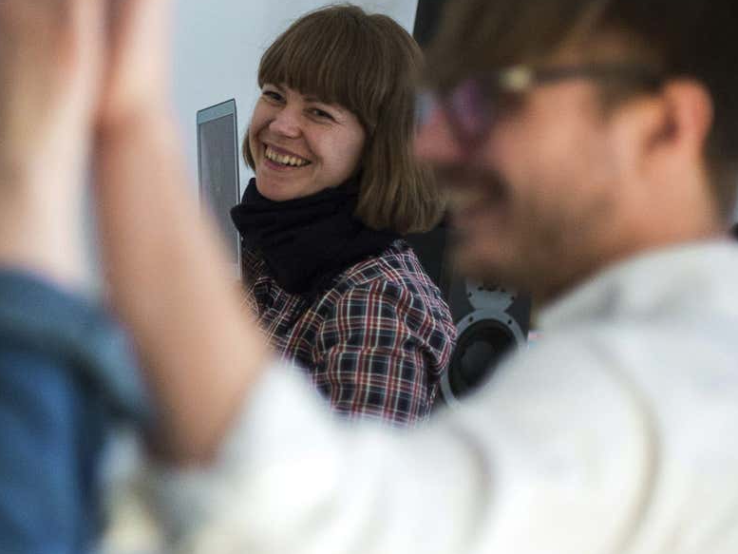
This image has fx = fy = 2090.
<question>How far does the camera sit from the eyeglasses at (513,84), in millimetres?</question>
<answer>1217</answer>
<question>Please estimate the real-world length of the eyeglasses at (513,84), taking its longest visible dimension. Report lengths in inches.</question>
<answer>5.5</answer>
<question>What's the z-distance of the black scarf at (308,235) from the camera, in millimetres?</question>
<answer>2229</answer>
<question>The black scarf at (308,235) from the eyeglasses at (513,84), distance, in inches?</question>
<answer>40.0</answer>
